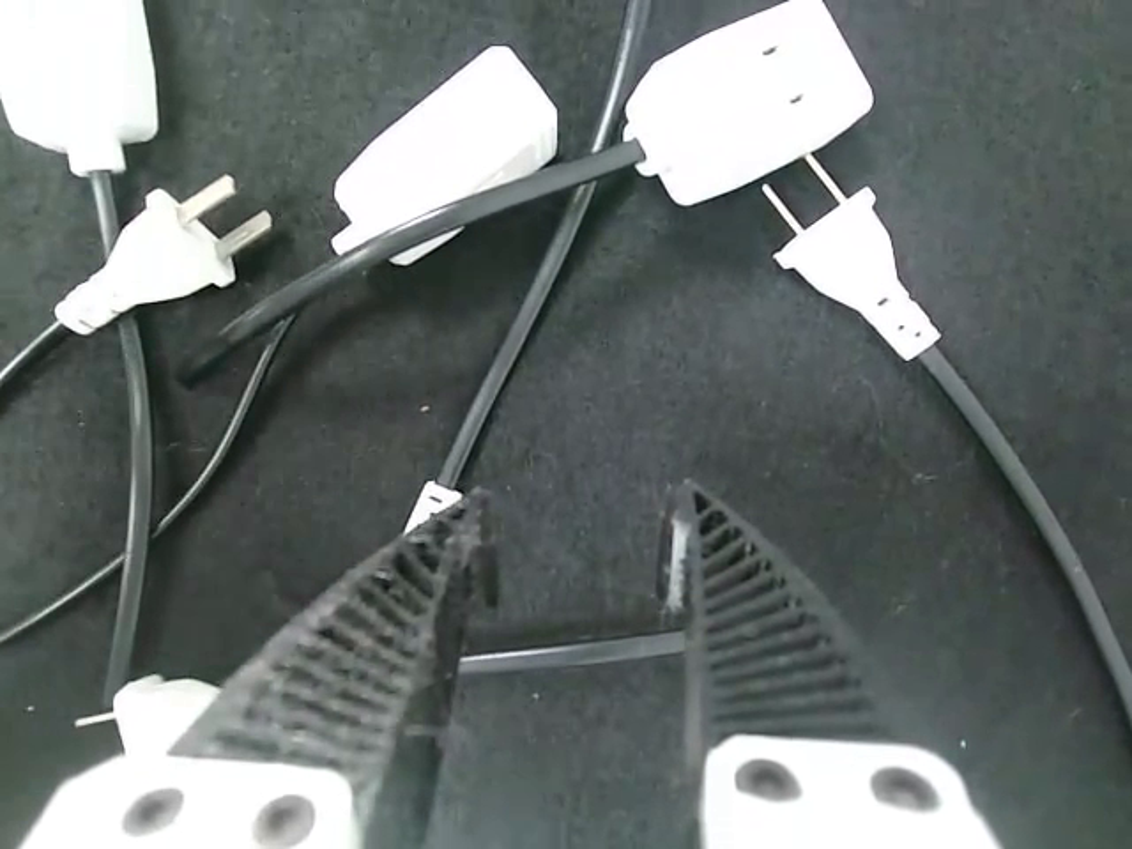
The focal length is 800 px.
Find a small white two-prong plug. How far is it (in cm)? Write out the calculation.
Location: (842, 255)
Endpoints: (826, 295), (882, 222)
Span in pixels = √((882 - 826)² + (295 - 222)²) = 92 px
Actual span ≈ 2.0 cm
Distance = focal length · actual span / span in pixels = 800 · 2.0 / 92 = 17.4 cm
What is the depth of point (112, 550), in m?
0.194
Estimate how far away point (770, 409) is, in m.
0.192
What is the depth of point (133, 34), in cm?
18.4
